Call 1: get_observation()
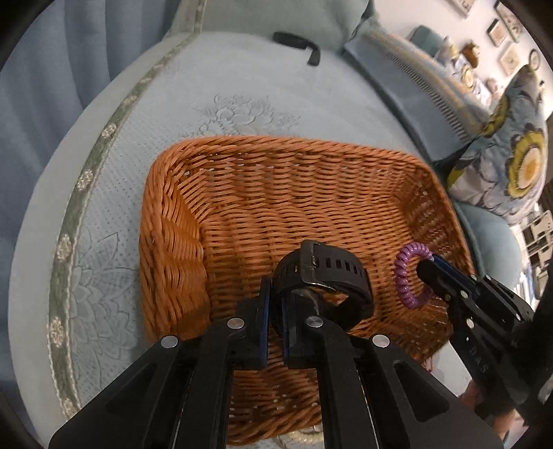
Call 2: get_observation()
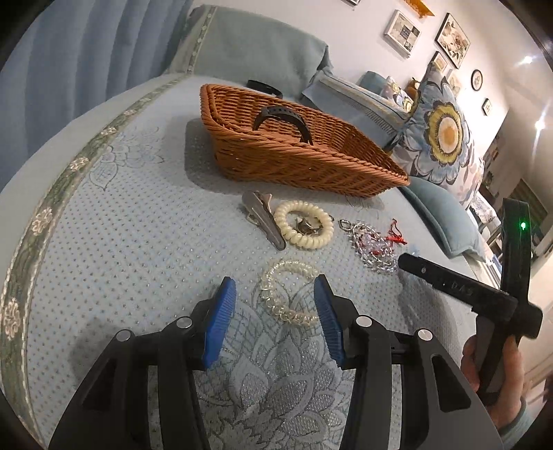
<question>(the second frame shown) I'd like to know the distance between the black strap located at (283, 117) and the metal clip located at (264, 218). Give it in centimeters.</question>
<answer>Looks like 10.1 cm.</answer>
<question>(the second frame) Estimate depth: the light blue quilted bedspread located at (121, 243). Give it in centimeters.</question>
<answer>The camera is 11.4 cm from the light blue quilted bedspread located at (121, 243).</answer>
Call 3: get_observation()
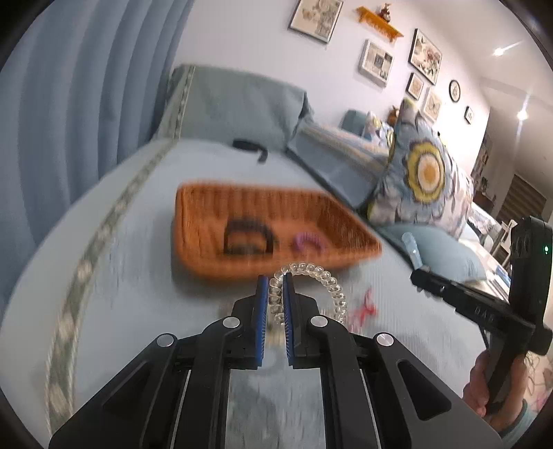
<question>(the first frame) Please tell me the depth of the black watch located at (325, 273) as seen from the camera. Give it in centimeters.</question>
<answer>Approximately 8.9 cm.</answer>
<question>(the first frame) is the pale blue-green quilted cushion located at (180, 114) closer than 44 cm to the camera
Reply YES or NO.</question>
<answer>YES</answer>
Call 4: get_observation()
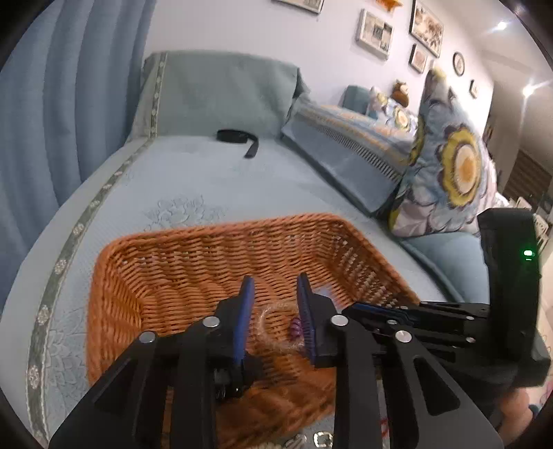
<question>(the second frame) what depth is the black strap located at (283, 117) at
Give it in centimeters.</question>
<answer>About 18.4 cm.</answer>
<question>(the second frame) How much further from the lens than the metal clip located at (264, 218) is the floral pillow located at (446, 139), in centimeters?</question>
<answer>Something like 23.4 cm.</answer>
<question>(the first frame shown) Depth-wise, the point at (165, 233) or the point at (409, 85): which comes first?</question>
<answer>I'd say the point at (165, 233).</answer>
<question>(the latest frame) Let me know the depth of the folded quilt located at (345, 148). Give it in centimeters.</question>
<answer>Looks like 59.9 cm.</answer>
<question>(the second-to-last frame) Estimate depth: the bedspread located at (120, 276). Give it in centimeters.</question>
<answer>20.1 cm, roughly.</answer>
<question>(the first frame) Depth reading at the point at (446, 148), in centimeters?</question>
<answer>Looks like 34.2 cm.</answer>
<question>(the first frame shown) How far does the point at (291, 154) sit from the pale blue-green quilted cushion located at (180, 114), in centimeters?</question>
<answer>Around 18.6 cm.</answer>
